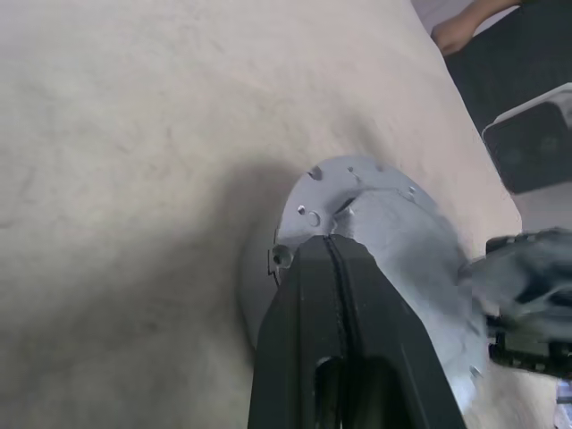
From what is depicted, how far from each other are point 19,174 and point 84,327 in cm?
4.4

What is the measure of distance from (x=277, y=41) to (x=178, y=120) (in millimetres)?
113

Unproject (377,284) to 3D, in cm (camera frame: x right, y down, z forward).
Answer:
(1.8, 1.4, 7.0)

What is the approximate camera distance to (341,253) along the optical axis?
0.262 feet

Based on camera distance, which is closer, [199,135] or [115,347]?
[115,347]

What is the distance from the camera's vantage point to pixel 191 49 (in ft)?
0.532

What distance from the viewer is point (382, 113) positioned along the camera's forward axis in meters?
0.285

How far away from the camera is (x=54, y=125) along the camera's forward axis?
0.104 meters

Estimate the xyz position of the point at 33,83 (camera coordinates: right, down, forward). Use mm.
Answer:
(-76, -40, 105)

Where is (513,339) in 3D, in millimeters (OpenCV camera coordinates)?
(94, 51, 143)

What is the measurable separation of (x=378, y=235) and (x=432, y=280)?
26 millimetres

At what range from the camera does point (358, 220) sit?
12.0cm

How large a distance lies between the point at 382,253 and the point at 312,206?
0.029 metres

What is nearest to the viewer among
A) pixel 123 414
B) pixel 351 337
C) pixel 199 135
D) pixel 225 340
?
pixel 351 337

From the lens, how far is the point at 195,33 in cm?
16.8

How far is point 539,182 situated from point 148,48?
0.173 meters

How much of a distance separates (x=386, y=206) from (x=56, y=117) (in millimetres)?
113

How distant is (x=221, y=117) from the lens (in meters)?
0.157

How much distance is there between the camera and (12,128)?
0.315ft

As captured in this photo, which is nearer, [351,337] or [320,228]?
[351,337]

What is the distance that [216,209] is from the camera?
0.437ft

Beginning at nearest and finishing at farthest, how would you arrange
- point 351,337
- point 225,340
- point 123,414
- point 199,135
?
point 351,337 → point 123,414 → point 225,340 → point 199,135
